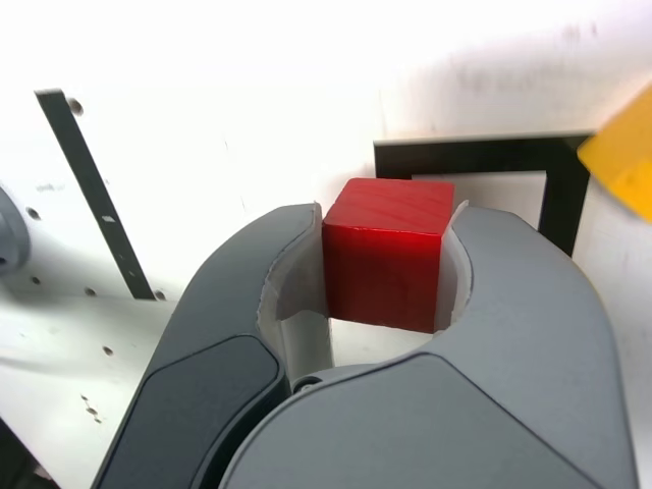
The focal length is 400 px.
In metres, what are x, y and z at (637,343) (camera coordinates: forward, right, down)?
(0.219, 0.175, 0.055)

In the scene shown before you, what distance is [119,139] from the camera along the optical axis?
8.95 inches

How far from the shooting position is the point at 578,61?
0.16 m

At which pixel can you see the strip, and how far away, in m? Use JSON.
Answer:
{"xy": [96, 209], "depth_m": 0.260}

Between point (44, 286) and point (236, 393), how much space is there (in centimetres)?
32.9

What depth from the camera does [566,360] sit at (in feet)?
0.20

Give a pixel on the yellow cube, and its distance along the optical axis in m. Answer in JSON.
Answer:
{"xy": [622, 154], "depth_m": 0.147}

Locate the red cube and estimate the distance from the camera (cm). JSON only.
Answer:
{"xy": [387, 250], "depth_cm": 11.5}

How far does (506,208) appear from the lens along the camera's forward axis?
19.6cm

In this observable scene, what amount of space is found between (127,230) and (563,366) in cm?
26.5

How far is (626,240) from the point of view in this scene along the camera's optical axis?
19.1cm

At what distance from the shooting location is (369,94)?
0.601 ft

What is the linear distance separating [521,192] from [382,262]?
111 mm

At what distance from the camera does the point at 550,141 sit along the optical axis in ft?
0.58

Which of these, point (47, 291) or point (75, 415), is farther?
point (75, 415)

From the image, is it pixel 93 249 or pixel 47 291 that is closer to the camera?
pixel 93 249

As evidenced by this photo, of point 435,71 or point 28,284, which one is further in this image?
point 28,284

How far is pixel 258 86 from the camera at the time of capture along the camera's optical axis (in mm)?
193

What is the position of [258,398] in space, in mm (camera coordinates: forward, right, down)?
(64, -10, 25)

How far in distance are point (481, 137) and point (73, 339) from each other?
0.36 meters
